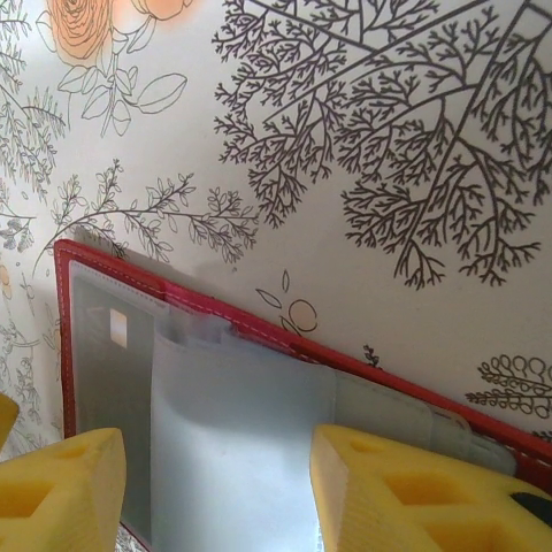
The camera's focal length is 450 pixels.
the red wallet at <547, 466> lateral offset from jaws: right by 2in
